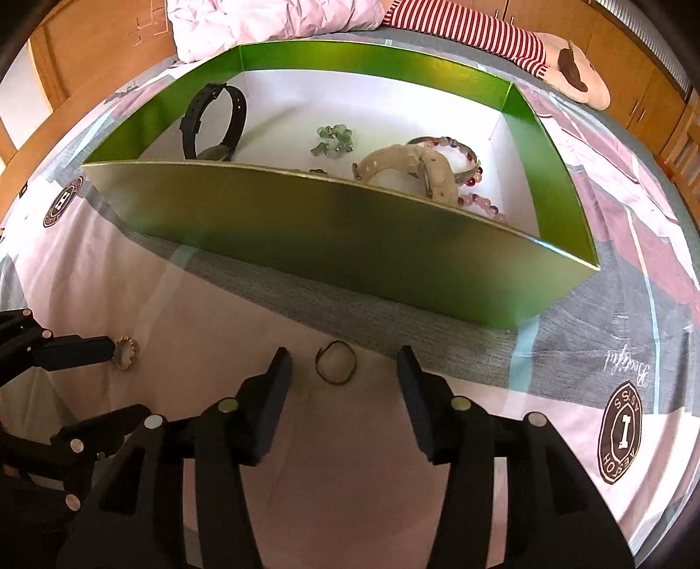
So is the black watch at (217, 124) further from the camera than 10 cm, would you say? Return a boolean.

True

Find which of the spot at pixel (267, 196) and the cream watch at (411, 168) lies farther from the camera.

The cream watch at (411, 168).

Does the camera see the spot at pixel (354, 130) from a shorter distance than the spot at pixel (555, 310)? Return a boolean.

False

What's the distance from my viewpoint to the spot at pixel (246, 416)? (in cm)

7.4 cm.

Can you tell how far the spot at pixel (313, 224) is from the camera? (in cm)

9.7 cm.

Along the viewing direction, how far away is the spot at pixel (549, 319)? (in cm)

13.4 cm.

